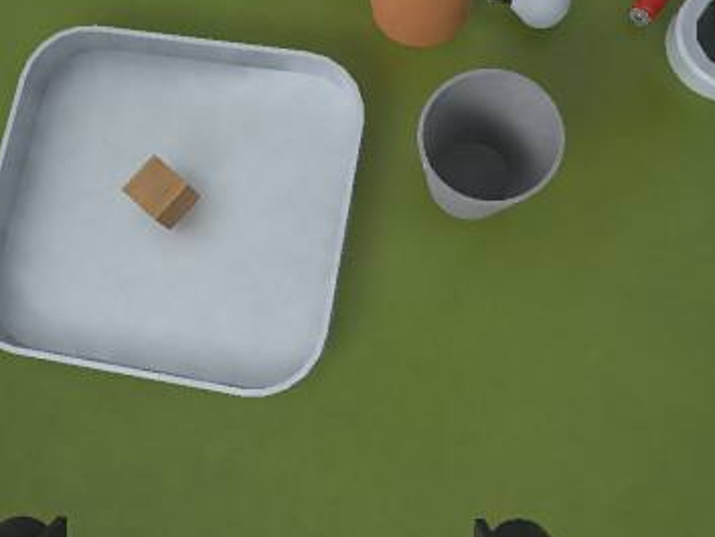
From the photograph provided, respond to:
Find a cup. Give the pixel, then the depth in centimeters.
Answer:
(489, 142), 48.2 centimeters

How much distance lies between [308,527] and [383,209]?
0.743 ft

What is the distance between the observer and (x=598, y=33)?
1.648ft

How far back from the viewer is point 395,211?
1.597 ft

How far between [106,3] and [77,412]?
12.72 inches

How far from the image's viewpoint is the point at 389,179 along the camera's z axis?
1.610ft

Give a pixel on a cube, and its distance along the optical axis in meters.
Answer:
[161,193], 0.456 meters

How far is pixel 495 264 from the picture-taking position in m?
0.48

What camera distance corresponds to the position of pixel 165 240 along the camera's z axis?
19.15 inches

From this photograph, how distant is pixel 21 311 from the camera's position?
48.2 centimetres

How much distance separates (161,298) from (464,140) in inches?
9.86

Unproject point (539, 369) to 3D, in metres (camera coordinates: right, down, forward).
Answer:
(0.125, 0.069, 0.467)

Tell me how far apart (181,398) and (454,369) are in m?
0.19

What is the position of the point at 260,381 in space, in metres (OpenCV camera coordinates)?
(-0.069, 0.080, 0.468)

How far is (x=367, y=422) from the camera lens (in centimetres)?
46.5

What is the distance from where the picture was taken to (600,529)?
0.45 meters

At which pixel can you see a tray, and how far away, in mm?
(191, 274), 482 mm
